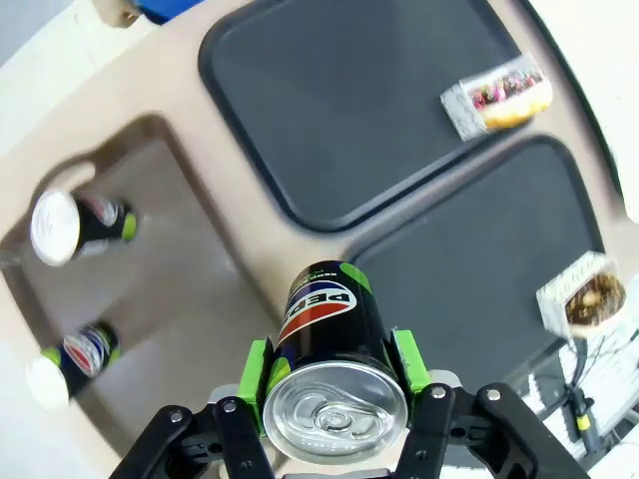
Q1. What is the Euclidean distance between the point at [379, 61] and the point at [163, 241]?
A) 677 millimeters
B) 294 millimeters
C) 446 millimeters
A1. B)

Q2. camera to the point at [423, 18] distance pls
A) 701 millimeters
B) 340 millimeters
A2. B)

Q3. Estimate how far the point at [479, 135] lies from the point at [563, 359] in the physical scene.
A) 1666 millimeters
B) 916 millimeters
C) 3030 millimeters
D) 504 millimeters
A3. D)

Q4. Is the point at [563, 359] nearer the camera than the point at [163, 241], or is it the reverse?
A) the point at [163, 241]
B) the point at [563, 359]
A4. A)

Q5. Estimate the distance between the camera and the point at [55, 441].
A) 255 millimeters
B) 177 millimeters
C) 531 millimeters
D) 368 millimeters
A5. D)

Q6. Under 170 millimeters from the camera, the point at [379, 61]?
A) Yes
B) No
A6. B)

Q7. Please report the distance between the lens and the point at [479, 135].
A) 360 millimeters
B) 52 millimeters
C) 99 millimeters
D) 189 millimeters
A7. A)

